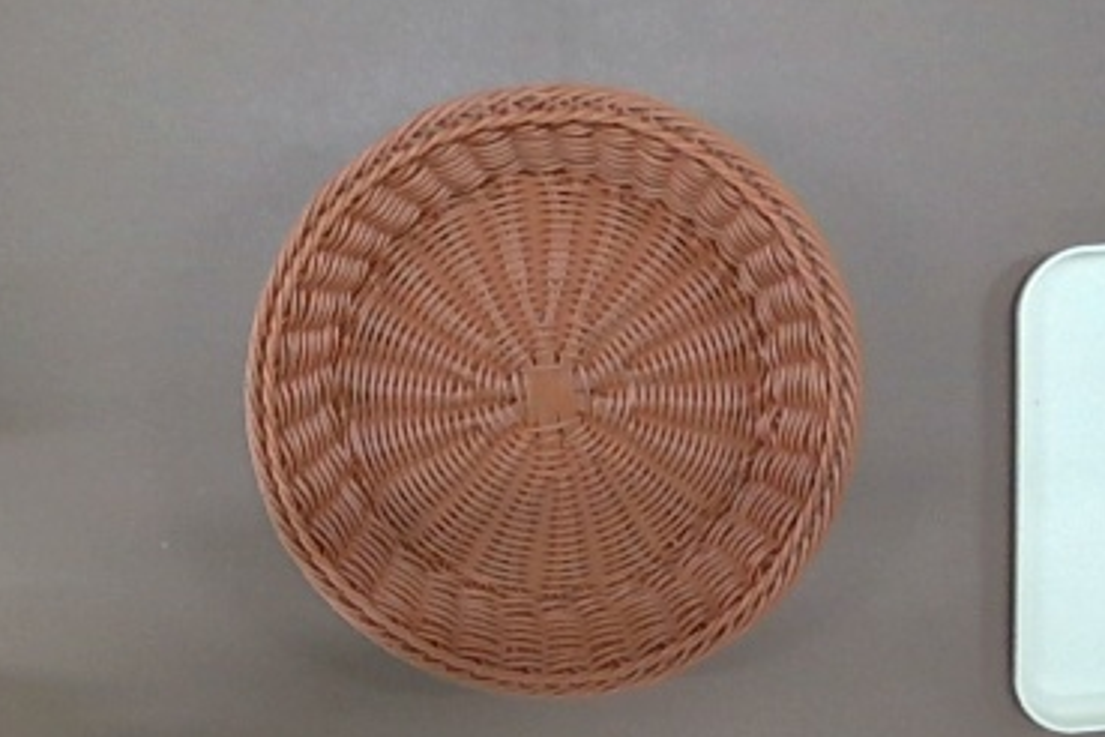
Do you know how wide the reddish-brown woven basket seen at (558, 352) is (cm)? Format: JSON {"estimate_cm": 29.0}
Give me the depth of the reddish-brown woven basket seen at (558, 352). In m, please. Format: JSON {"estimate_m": 0.591}
